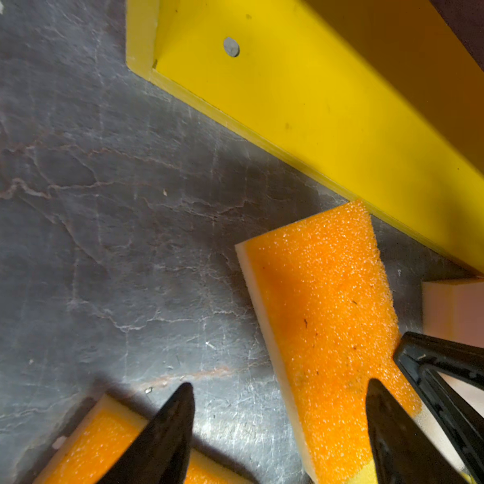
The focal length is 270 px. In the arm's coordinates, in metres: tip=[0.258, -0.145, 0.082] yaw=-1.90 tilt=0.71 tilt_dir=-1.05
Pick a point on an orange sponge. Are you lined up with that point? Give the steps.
Orange sponge: at (314, 301)
Where the gripper would land if lowered vertically: (214, 339)
Offset right in the picture ≈ 0.029 m
Offset up in the picture ≈ 0.026 m
Picture right, in the arm's axes = (cos(yaw), sin(yaw)) = (cos(-1.90), sin(-1.90)) = (-0.323, -0.946)
Picture up, in the arm's axes = (-sin(yaw), cos(yaw)) = (0.946, -0.323)
Move = offset right * picture right + offset up * picture up = 0.029 * (-0.323, -0.946) + 0.026 * (0.946, -0.323) = (0.015, -0.036) m
Goal = tip + move = (0.258, -0.145) + (0.015, -0.036) = (0.273, -0.181) m
Length of the move = sqrt(0.015^2 + (-0.036)^2) = 0.039 m
Lined up (within 0.02 m)? 0.039 >= 0.02, so no
